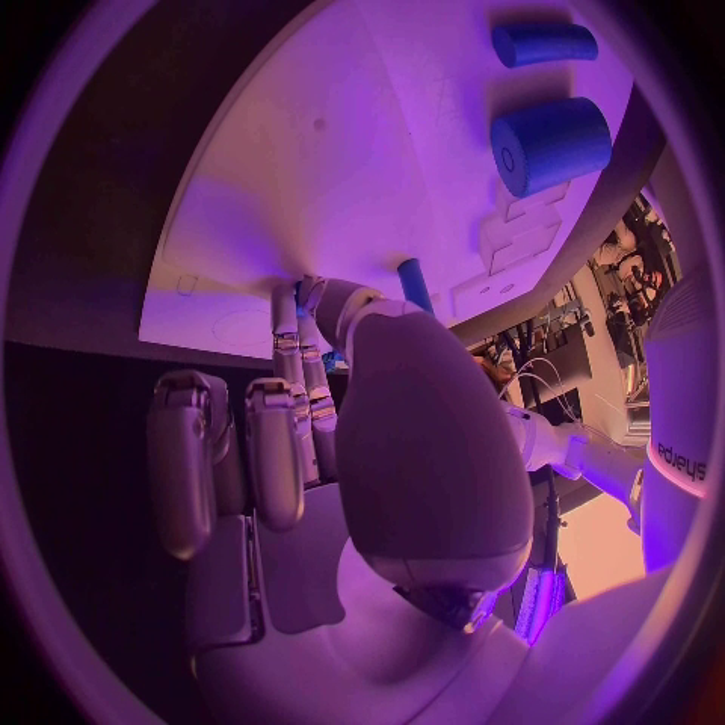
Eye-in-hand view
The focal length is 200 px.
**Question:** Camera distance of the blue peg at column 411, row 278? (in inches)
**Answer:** 5.0 inches

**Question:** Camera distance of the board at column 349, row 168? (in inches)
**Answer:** 3.0 inches

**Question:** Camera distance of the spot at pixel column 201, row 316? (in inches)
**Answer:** 5.4 inches

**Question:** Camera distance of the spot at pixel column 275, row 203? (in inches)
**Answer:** 3.2 inches

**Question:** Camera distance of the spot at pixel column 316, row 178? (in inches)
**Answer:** 3.0 inches

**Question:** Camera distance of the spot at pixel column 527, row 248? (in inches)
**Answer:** 5.0 inches

